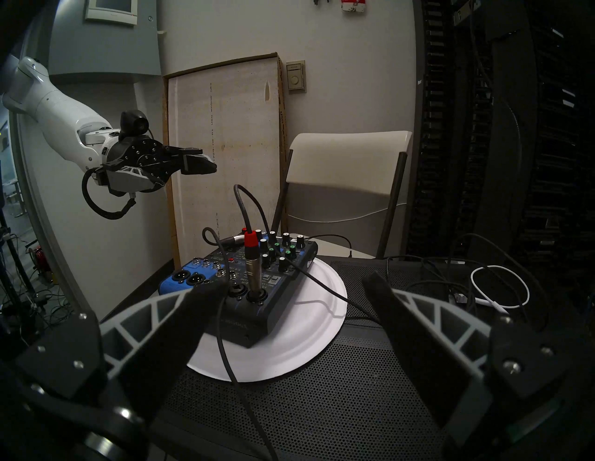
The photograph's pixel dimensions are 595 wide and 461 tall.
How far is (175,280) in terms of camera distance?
0.259 m

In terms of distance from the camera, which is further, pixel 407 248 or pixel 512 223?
pixel 407 248

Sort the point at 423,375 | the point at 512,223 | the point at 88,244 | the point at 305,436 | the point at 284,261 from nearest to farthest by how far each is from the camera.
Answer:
the point at 423,375 → the point at 305,436 → the point at 284,261 → the point at 512,223 → the point at 88,244

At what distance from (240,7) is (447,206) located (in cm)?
134.3

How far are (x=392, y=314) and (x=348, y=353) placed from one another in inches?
7.35

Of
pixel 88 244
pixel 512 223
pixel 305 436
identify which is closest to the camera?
pixel 305 436

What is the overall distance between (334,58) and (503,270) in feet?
3.414

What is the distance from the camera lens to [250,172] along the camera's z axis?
107.4 cm

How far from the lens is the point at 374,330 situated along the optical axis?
26.2 centimetres

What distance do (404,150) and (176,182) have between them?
1.078 metres

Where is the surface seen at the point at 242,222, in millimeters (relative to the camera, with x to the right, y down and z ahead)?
(-260, -17, 1140)

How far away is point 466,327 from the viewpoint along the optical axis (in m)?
0.064

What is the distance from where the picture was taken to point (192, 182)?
114.1 centimetres

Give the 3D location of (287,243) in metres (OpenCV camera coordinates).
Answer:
(-0.011, 0.027, 0.352)

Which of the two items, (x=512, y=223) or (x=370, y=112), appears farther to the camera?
(x=370, y=112)

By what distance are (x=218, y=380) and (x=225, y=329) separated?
0.175 feet

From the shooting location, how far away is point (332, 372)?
0.218 metres

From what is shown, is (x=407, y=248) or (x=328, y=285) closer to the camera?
(x=328, y=285)

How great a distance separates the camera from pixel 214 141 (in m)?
1.075

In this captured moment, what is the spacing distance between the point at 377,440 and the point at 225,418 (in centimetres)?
13.5

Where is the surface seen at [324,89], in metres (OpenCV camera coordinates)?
(0.141, -0.631, 1.001)

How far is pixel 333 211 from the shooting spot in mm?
1226

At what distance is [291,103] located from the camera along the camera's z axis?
105.8 cm
